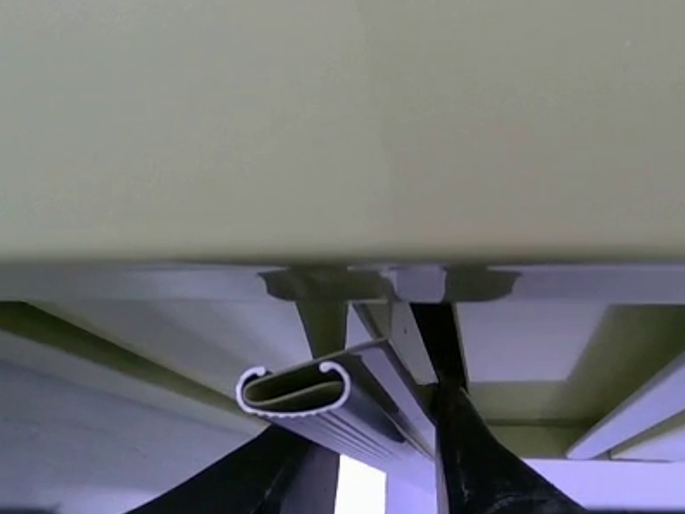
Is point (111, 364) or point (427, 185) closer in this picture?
point (427, 185)

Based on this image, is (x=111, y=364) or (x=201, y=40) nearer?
(x=201, y=40)

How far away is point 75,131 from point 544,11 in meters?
0.05

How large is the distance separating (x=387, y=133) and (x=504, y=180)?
0.041ft

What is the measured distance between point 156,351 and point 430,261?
108mm

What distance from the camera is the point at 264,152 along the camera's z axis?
72 mm

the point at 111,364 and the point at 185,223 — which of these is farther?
the point at 111,364

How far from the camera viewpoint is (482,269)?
6.6 cm

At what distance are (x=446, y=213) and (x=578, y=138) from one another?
1.5cm

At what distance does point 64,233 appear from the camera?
7.4 cm

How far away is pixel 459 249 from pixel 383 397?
0.133 ft

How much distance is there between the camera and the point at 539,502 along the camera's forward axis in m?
0.08

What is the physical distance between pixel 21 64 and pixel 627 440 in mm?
238

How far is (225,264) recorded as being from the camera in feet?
0.23

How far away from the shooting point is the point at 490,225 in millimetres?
65

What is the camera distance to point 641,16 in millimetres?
67

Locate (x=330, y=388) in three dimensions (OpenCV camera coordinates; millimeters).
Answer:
(-1, 17, 87)

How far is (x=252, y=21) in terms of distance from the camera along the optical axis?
0.251 feet

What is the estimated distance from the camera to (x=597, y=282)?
0.218 feet

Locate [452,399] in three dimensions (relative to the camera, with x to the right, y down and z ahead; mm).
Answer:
(21, 26, 123)

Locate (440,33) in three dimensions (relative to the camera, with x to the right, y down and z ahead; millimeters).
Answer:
(10, -23, 71)
